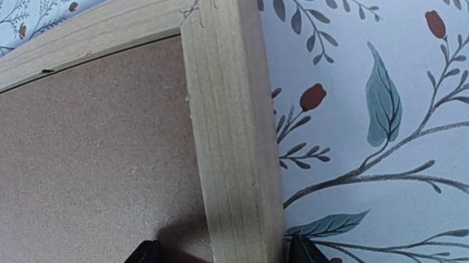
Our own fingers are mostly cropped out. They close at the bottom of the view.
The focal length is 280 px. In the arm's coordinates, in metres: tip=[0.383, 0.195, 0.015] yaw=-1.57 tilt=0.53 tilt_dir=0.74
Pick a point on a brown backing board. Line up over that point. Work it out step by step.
Brown backing board: pixel (76, 159)
Going straight down, the gripper lands at: (225, 253)
Offset right in the image ≈ -0.065 m
Offset up in the image ≈ 0.031 m
Image right, in the arm's axes = (cos(yaw), sin(yaw)) = (cos(-1.57), sin(-1.57)) = (0.001, -1.000)
Image up, in the arm's axes = (-sin(yaw), cos(yaw)) = (1.000, 0.001)
Move = offset right × image right + offset up × image up = -0.065 × (0.001, -1.000) + 0.031 × (1.000, 0.001) = (0.031, 0.065) m
New position = tip + move = (0.383, 0.195) + (0.031, 0.065) = (0.414, 0.260) m
Distance to move = √(0.031² + 0.065²) = 0.072 m
Lined up to begin with (within 0.02 m)? 0.072 ≥ 0.02, so no
